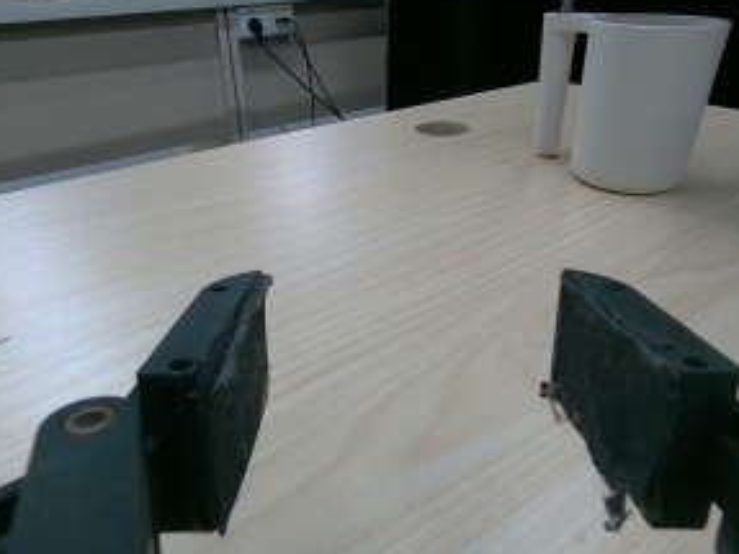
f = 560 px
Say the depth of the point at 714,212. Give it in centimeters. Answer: 32.6 centimeters
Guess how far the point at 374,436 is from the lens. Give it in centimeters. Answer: 17.9 centimeters
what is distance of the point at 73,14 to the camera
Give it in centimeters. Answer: 125.8 centimeters
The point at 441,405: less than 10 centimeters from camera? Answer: no
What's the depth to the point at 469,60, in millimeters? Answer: 1331 millimeters
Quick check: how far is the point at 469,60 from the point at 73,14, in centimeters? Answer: 92.3 centimeters
